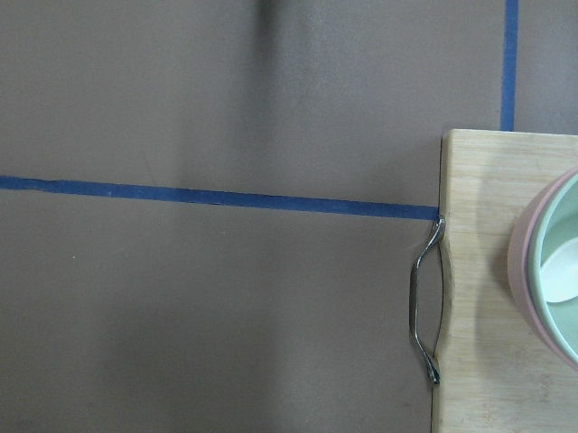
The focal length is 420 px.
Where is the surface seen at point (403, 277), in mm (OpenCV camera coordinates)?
(82, 45, 302)

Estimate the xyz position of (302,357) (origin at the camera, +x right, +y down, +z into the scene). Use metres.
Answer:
(0.009, 0.102, 0.299)

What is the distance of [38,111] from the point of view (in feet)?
1.005

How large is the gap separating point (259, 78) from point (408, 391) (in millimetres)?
251

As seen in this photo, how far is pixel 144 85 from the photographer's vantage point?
0.308m

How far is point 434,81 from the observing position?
1.019 ft

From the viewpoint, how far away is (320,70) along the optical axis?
1.018 ft

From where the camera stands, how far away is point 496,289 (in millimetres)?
286

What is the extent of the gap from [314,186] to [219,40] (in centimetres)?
13.0

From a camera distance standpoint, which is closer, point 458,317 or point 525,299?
point 525,299

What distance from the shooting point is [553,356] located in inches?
11.19

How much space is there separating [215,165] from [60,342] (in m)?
0.168

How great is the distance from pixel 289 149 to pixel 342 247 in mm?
82

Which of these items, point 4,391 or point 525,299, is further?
point 4,391

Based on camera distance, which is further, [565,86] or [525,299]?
[565,86]

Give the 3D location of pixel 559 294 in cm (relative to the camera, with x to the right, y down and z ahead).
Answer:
(16.8, 5.0, 26.0)

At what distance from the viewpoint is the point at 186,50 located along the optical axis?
12.21 inches

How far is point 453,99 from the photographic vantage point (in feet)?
1.017

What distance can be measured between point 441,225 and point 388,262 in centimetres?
4.4

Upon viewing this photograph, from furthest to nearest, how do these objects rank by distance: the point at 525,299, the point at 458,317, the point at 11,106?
the point at 11,106 → the point at 458,317 → the point at 525,299

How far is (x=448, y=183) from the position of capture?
29.3 cm

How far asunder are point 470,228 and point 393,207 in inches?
2.14

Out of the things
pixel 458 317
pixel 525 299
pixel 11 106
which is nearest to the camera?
pixel 525 299
